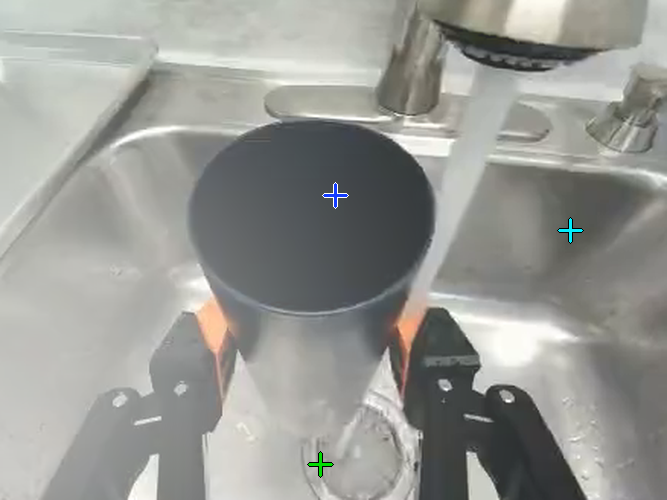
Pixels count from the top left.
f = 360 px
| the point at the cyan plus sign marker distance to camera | 35.7 cm |
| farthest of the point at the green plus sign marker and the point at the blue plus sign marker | The point at the green plus sign marker |
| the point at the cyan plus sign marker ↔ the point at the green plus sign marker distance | 32.6 cm |
